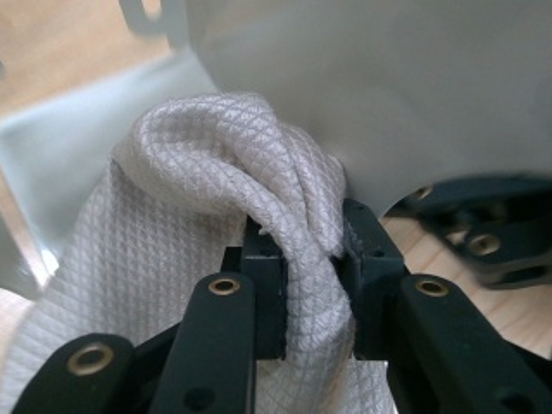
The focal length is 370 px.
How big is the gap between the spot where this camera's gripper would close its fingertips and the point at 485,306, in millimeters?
85

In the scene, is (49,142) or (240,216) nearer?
(240,216)

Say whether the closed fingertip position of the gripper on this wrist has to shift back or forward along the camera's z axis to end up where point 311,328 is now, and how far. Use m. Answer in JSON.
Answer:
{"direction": "back", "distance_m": 0.036}

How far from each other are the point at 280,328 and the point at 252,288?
0.043ft

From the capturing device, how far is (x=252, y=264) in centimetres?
7.6

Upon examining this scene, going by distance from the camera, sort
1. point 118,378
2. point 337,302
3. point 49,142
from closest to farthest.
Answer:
point 118,378 → point 337,302 → point 49,142

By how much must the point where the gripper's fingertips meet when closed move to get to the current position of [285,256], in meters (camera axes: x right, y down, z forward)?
(-0.006, 0.004, -0.032)

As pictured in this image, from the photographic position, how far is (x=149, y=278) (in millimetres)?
106

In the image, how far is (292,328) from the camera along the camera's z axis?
7.8 cm

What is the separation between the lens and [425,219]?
10.3 centimetres

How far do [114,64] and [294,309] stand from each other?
0.450 feet

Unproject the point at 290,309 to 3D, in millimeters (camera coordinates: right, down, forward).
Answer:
(3, 21, 78)

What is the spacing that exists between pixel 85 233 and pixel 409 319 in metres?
0.092

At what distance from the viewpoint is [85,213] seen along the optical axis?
0.113m

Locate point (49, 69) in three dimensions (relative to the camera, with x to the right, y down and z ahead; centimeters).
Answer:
(-9.5, -5.8, 15.4)

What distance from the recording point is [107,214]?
11.1 cm

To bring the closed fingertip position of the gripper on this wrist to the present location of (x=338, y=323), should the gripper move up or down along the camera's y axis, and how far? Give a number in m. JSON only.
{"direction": "down", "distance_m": 0.017}

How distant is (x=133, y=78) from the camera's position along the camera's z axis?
0.518 ft

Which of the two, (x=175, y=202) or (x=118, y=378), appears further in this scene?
(x=175, y=202)

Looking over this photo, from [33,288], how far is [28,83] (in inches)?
3.34

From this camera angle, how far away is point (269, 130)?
0.298ft

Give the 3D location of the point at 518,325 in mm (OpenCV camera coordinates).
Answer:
(92, 45, 144)

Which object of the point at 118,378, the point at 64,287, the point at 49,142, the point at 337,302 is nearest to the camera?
the point at 118,378

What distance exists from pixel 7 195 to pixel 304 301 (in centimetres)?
12.2

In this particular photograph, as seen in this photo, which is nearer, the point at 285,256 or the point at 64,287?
the point at 285,256

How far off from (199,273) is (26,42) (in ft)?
0.437

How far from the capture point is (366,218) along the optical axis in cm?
9.5
